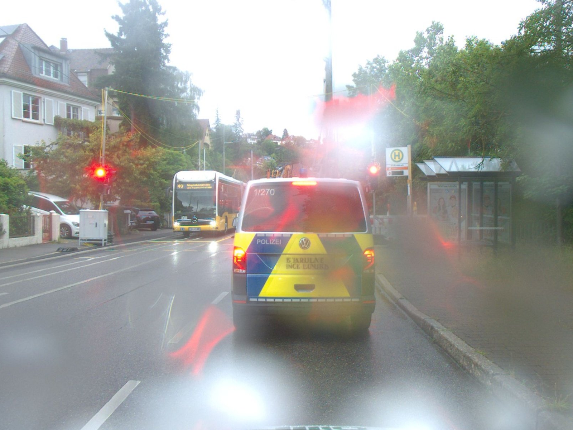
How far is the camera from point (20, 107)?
3460cm

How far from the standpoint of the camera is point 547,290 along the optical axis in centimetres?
1041

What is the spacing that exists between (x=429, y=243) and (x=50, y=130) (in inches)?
1086

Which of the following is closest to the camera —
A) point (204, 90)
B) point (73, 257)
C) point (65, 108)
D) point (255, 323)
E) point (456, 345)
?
point (456, 345)

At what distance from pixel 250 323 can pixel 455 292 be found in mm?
4783

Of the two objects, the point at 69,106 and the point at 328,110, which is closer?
the point at 69,106

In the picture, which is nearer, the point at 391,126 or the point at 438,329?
the point at 438,329

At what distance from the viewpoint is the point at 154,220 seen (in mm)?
36396

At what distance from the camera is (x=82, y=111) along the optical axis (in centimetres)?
4027

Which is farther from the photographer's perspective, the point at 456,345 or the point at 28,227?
the point at 28,227

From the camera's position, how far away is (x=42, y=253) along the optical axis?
738 inches

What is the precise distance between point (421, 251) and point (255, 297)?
42.3 ft

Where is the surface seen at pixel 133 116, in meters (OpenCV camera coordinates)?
(-12.09, -7.38, 45.75)

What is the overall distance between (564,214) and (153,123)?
119ft

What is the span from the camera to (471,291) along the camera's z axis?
34.1ft

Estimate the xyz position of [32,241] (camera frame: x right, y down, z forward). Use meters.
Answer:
(-9.37, 0.93, 21.44)

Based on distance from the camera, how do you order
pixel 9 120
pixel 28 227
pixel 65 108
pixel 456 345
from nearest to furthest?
pixel 456 345 < pixel 28 227 < pixel 9 120 < pixel 65 108

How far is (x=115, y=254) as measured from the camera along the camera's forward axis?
63.7 feet

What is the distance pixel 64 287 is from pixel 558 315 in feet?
28.6

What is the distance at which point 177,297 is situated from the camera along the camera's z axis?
34.1ft

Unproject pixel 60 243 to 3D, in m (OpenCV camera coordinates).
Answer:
(-9.15, 1.10, 23.46)

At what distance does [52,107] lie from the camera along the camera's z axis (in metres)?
37.3

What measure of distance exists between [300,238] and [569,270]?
7.06 meters
